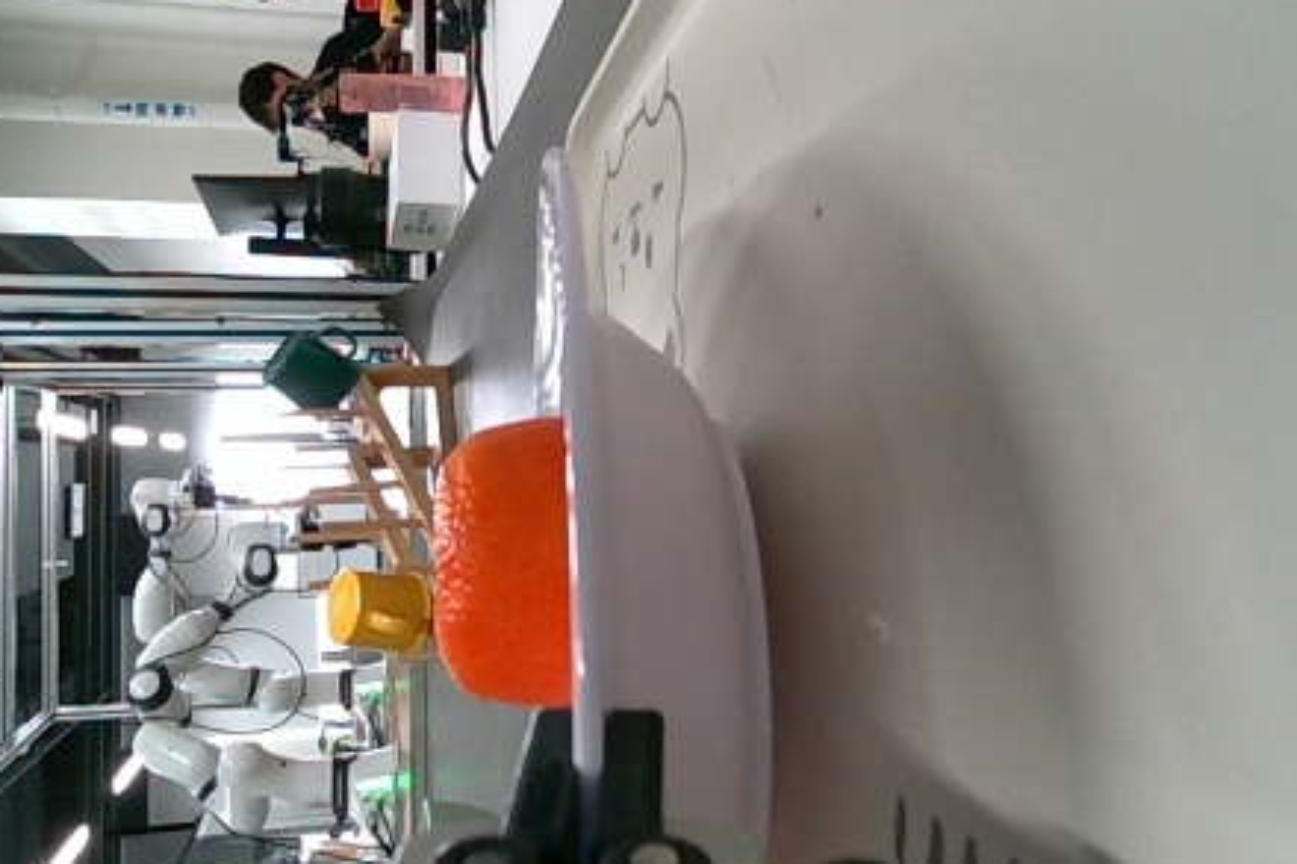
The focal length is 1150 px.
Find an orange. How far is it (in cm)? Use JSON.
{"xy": [505, 635], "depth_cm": 21.8}
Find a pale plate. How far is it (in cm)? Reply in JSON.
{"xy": [670, 585], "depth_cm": 17.4}
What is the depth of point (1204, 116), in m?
0.113
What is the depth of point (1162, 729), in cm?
11.6
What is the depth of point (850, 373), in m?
0.193
